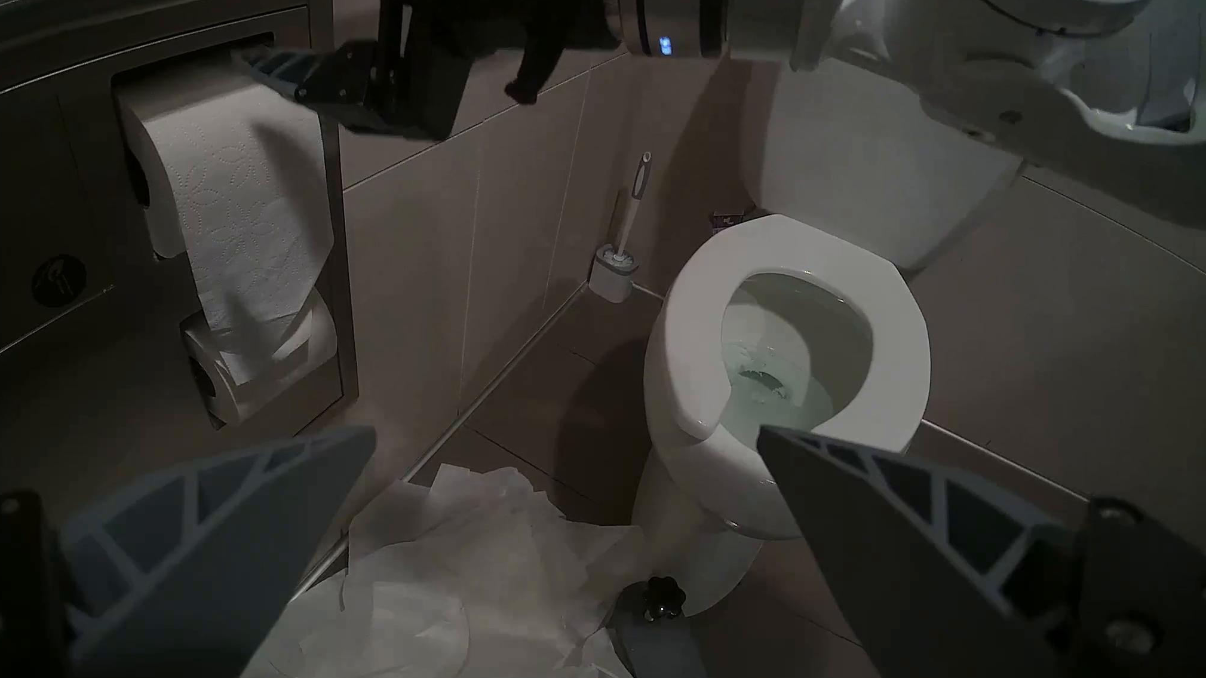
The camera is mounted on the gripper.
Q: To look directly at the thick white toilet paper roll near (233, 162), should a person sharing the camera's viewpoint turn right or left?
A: Left
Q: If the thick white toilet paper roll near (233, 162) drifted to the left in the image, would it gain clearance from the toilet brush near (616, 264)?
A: Yes
